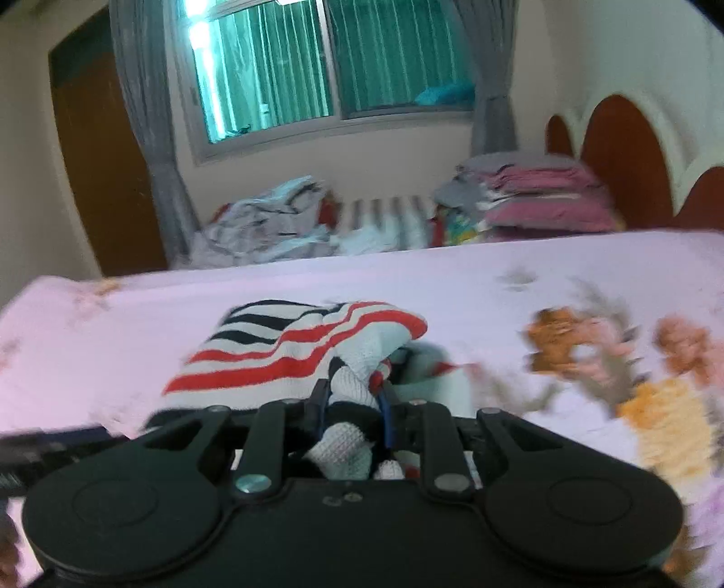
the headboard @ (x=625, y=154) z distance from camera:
837 millimetres.
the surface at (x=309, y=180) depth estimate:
1416 millimetres.
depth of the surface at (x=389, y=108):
1579 millimetres.
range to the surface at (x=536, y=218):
794 millimetres.
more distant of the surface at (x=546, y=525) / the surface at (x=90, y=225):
The surface at (x=90, y=225).
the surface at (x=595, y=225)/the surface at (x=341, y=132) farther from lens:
The surface at (x=341, y=132).
